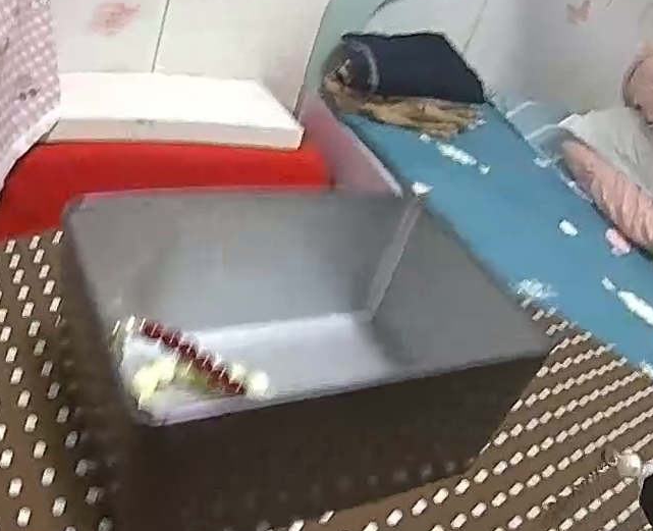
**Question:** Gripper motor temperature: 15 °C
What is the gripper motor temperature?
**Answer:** 15 °C

**Question:** Depth check: which is nearer the camera, the spot at pixel (561,192) or the spot at pixel (83,210)?
**Answer:** The spot at pixel (83,210).

**Question:** For this image, is the camera closer to the spot at pixel (498,149) or not, when compared with the dark grey box at (319,446)?
**Answer:** No.

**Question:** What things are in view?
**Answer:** An open box with beaded items inside, a patterned brown cloth, a white slab on something red, a blue surface with white patches, and dark and tan fabric.

**Question:** Depth check: which is nearer the camera, the spot at pixel (314,269) or the spot at pixel (340,183)?
**Answer:** The spot at pixel (314,269).

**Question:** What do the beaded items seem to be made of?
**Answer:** Shiny beads

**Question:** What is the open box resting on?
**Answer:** A brown surface with pale dots

